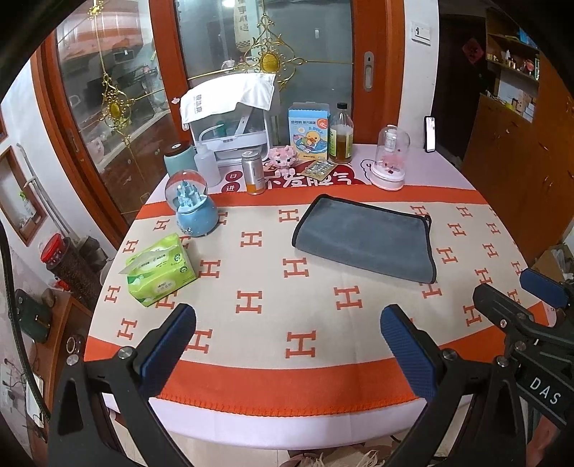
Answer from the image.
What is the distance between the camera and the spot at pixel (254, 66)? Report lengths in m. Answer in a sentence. The spot at pixel (254, 66) is at a depth of 0.587 meters.
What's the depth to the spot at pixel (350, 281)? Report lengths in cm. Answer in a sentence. The spot at pixel (350, 281) lies at roughly 39.5 centimeters from the camera.
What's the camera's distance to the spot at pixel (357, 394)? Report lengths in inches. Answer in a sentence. From the viewpoint of this photo, the spot at pixel (357, 394) is 10.3 inches away.
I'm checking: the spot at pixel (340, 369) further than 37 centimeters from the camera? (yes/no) no
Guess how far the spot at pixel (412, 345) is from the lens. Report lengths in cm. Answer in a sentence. Looking through the camera, the spot at pixel (412, 345) is about 7.5 centimeters away.
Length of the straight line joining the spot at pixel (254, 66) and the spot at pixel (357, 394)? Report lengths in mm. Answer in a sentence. The segment joining the spot at pixel (254, 66) and the spot at pixel (357, 394) has a length of 930 millimeters.
